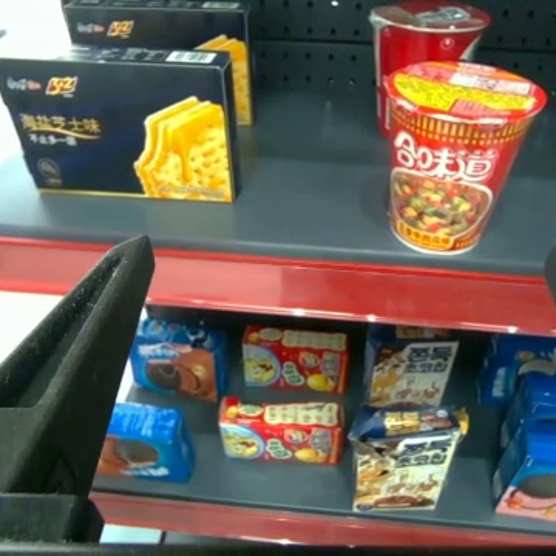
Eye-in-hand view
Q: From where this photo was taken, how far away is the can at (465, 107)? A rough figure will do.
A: 28cm
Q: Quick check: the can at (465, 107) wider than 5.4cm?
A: Yes
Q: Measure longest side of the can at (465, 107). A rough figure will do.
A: 12cm
